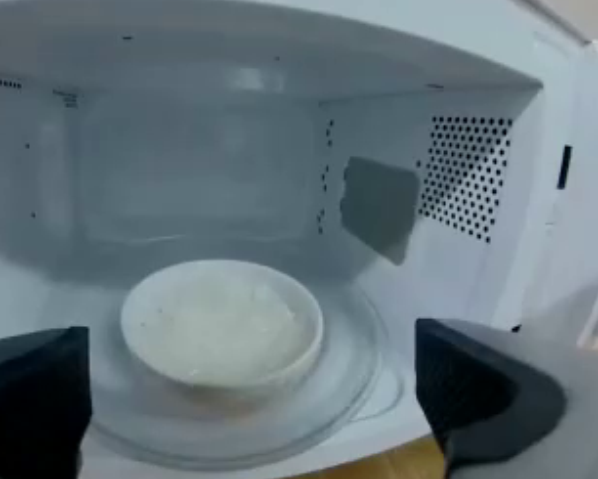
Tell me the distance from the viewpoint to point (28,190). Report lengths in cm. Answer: 19.4 centimeters
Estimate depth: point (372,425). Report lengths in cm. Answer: 15.8 centimeters
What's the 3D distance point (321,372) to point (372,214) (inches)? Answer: 5.5 inches
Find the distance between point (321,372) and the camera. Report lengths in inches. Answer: 7.2 inches
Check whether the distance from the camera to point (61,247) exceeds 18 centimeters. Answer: yep
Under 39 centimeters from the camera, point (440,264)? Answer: yep
